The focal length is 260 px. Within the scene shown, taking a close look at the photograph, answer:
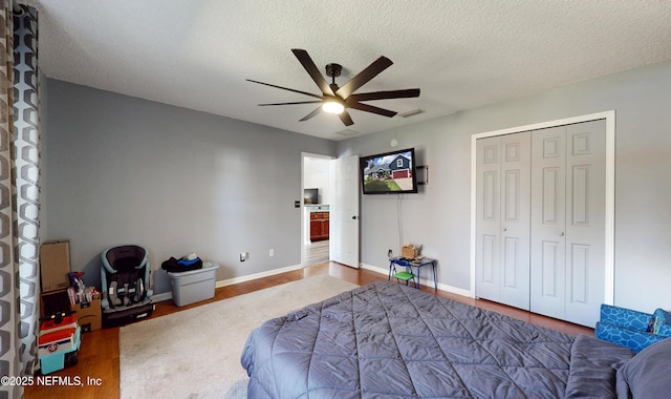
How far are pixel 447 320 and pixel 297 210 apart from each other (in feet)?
11.6

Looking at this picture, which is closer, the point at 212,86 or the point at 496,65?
the point at 496,65

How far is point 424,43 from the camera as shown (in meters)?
2.09

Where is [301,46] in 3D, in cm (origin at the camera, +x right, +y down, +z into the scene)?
(-28, -125, 215)

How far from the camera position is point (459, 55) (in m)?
2.25

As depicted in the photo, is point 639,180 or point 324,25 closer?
point 324,25

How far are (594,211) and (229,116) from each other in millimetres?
4602

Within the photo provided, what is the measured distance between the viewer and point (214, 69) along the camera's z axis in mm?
2535

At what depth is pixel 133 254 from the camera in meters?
3.06

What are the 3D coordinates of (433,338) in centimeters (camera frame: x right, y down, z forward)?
(54, 77, 146)

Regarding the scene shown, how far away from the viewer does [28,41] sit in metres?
1.76

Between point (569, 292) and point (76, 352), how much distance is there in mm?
4630

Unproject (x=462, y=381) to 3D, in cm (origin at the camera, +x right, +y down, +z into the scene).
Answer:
(54, 77, 112)

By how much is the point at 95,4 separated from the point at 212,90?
4.33 ft

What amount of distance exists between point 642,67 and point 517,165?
4.14ft

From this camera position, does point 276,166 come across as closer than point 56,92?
No

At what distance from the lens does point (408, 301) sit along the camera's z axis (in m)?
1.98

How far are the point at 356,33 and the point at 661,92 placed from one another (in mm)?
2773

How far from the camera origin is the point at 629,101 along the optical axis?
248 cm

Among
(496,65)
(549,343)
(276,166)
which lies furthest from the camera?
(276,166)

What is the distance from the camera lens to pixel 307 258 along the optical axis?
559 centimetres

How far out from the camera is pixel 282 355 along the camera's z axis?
4.37ft

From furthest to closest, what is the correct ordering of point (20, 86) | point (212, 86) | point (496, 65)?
1. point (212, 86)
2. point (496, 65)
3. point (20, 86)
